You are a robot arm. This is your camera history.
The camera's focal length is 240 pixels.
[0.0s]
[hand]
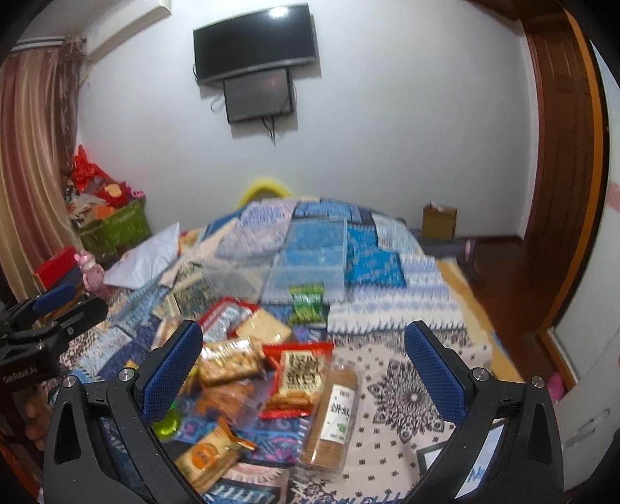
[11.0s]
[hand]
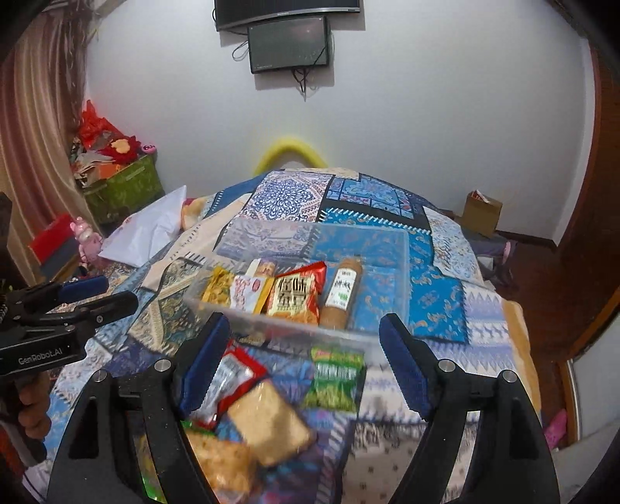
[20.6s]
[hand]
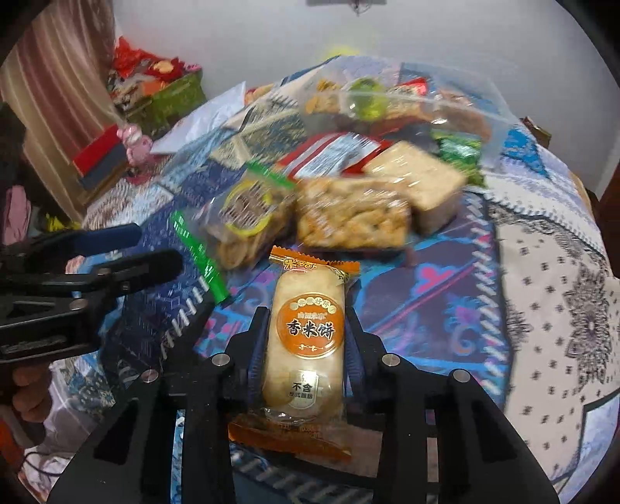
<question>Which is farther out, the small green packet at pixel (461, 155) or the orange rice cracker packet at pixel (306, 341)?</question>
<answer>the small green packet</answer>
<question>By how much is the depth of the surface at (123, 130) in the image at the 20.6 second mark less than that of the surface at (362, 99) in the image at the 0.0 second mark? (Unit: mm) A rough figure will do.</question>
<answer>465 millimeters</answer>
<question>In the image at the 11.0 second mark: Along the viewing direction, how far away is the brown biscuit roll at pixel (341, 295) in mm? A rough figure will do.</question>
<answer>~282 millimeters</answer>
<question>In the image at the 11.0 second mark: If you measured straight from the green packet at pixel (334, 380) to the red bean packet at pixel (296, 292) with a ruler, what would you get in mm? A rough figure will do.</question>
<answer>~114 millimeters</answer>
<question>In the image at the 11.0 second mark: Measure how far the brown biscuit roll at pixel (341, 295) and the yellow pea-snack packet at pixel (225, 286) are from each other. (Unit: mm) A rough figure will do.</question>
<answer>~148 millimeters</answer>
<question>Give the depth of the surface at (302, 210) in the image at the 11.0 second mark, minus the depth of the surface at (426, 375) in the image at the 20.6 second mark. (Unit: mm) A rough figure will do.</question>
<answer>395 millimeters</answer>
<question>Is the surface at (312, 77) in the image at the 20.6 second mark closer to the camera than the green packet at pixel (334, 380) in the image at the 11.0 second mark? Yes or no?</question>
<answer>no</answer>
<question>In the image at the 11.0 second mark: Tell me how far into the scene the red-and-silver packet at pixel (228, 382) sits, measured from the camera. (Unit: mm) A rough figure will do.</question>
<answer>~220 millimeters</answer>
